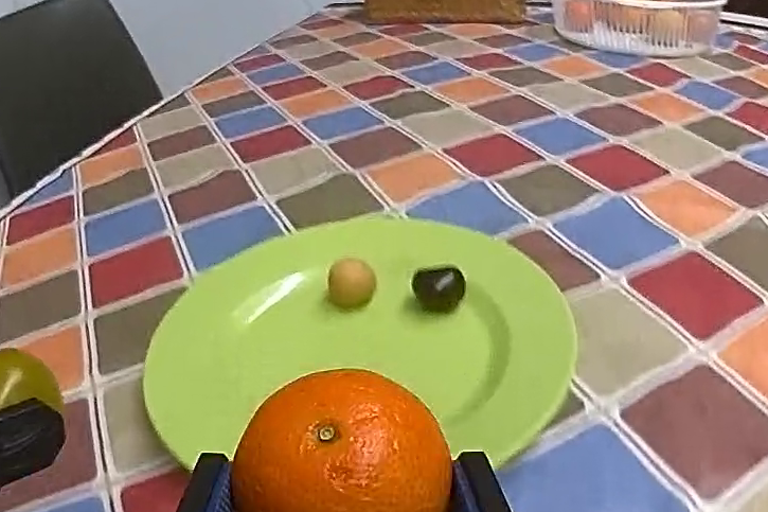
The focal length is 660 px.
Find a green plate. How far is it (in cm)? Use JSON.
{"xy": [252, 325], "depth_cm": 37.0}
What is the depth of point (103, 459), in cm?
30.6
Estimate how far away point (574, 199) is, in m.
0.451
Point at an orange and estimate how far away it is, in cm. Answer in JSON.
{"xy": [340, 464], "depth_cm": 10.4}
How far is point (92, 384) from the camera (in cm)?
35.4
